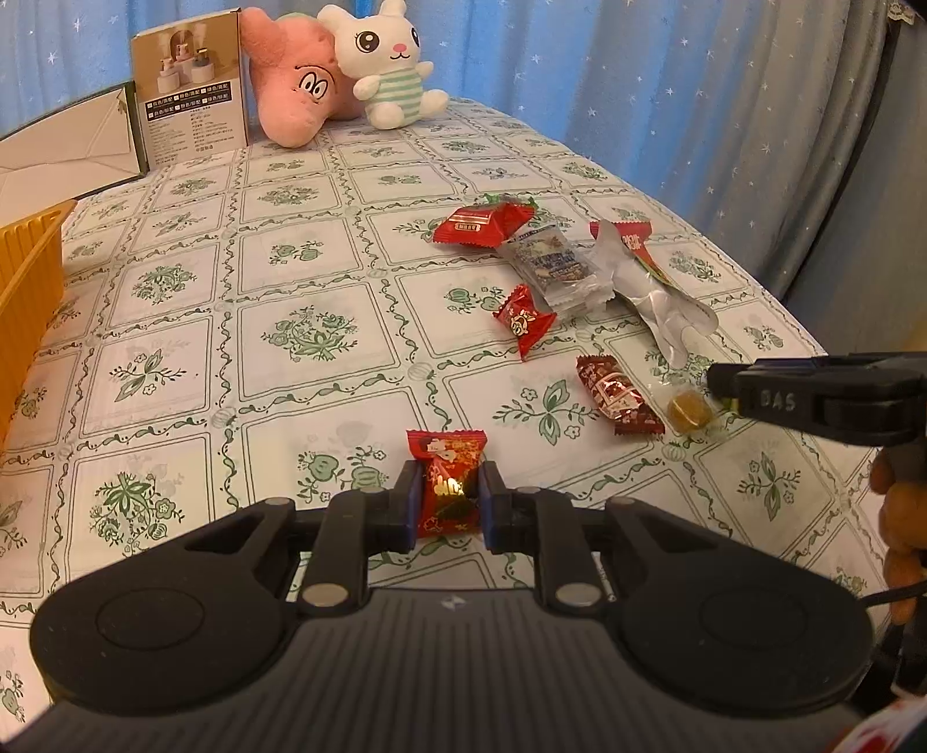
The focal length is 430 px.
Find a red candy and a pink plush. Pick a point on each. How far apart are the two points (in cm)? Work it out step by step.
Red candy: at (519, 314), depth ≈ 22.4 cm
Pink plush: at (300, 87), depth ≈ 41.4 cm
Difference in the image plane ≈ 37.4 cm
Depth difference = 41.4 - 22.4 = 19.0 cm
Straight-line distance = √(difference in the image plane² + depth difference²) = √(37.4² + 19.0²) = 41.9 cm
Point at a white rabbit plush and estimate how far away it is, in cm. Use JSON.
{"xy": [375, 48], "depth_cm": 39.4}
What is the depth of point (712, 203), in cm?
90.8
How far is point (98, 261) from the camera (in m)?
0.264
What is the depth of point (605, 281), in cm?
23.8
